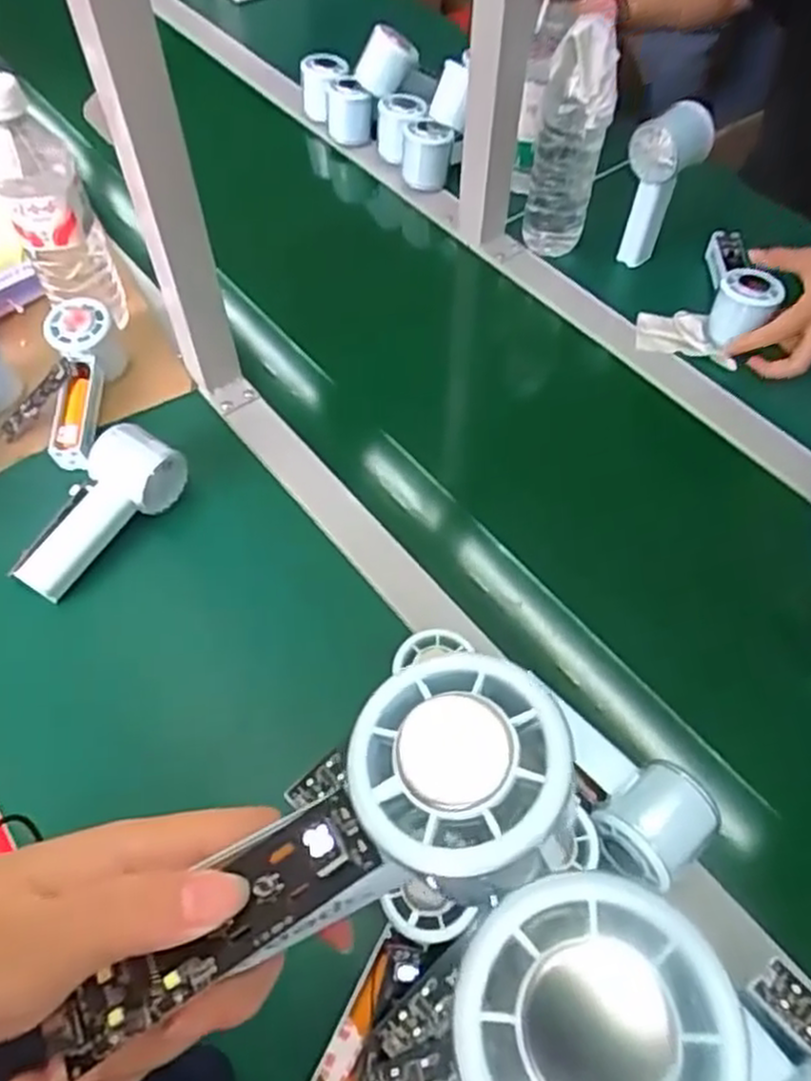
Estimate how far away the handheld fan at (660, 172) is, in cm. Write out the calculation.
Edges: (702, 105), (615, 258)
Actual size ≈ 18.0 cm
Size in pixels = √((702 - 615)² + (258 - 105)²) = 176 px
Focal length ≈ 750 px
Depth = focal length · actual size / size in pixels = 750 · 18.0 / 176 = 76.7 cm
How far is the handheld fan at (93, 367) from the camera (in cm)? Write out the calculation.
Edges: (76, 298), (83, 469)
Actual size ≈ 15.3 cm
Size in pixels = √((83 - 76)² + (469 - 298)²) = 171 px
Depth = focal length · actual size / size in pixels = 750 · 15.3 / 171 = 67.1 cm
